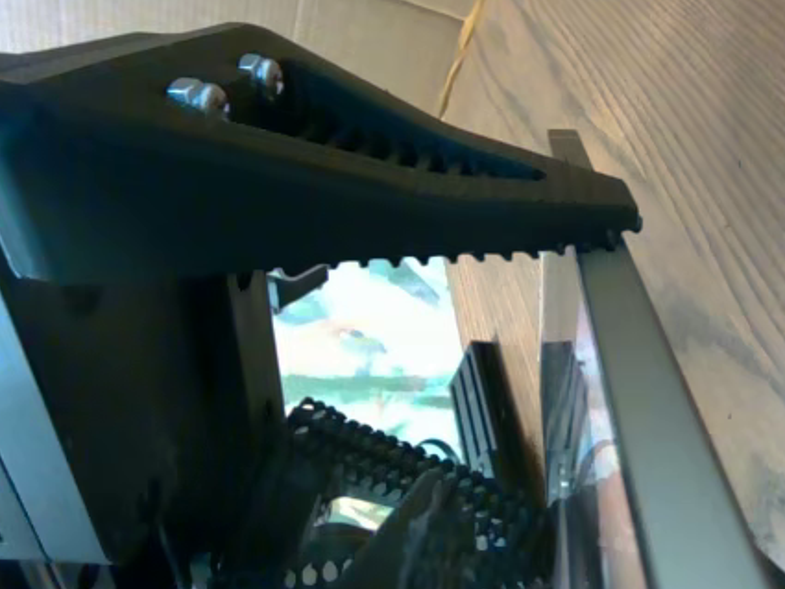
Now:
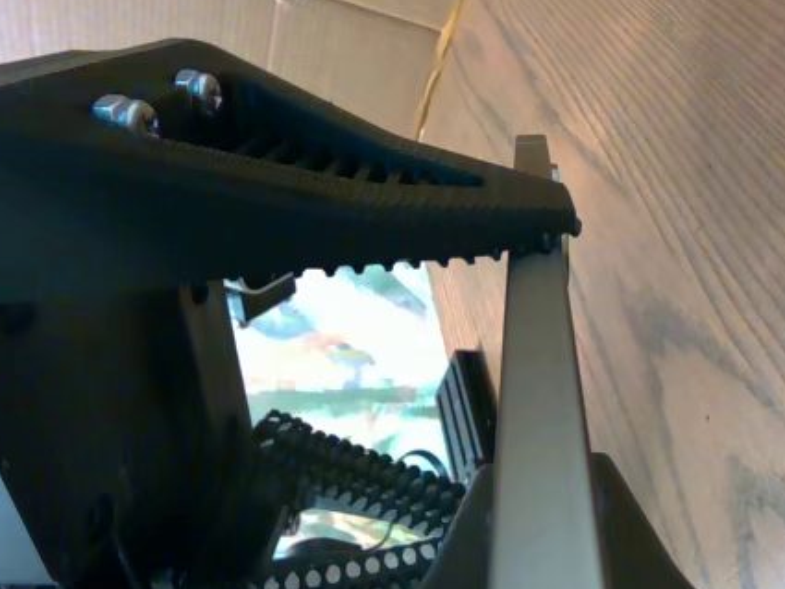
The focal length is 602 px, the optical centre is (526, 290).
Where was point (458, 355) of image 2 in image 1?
[474, 346]
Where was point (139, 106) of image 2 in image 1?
[212, 89]
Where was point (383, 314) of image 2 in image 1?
[397, 303]
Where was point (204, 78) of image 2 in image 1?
[267, 63]
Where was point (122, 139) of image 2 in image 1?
[197, 122]
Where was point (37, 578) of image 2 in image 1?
[88, 556]
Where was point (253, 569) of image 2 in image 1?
[290, 556]
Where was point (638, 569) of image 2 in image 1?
on the gripper
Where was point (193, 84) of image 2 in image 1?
[256, 69]
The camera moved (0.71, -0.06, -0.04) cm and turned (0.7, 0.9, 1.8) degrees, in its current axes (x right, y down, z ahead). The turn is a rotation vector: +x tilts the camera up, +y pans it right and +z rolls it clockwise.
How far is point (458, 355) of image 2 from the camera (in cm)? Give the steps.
Match in image 1: (474, 346)
Lens distortion: small
Without the rotation = (474, 346) rotated by (-0.7, -0.9, -1.8) degrees = (466, 355)
Disparity in x = 466 - 458 = 8 px, too small to triangulate
Depth ≈ 49.0 cm
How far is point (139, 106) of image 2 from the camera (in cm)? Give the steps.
Match in image 1: (212, 89)
Lens distortion: small
Without the rotation = (212, 89) rotated by (-0.7, -0.9, -1.8) degrees = (195, 106)
Disparity in x = 195 - 139 = 56 px
Pixels from centre = 195 - 526 = -331 px
Depth = (focal length · move right - pixels from centre · move ahead) / disparity = (602 · 0.71 - (-331) · (-0.04)) / 56 = (427.42 - 13.24) / 56 = 414.18 / 56 = 7.4 cm
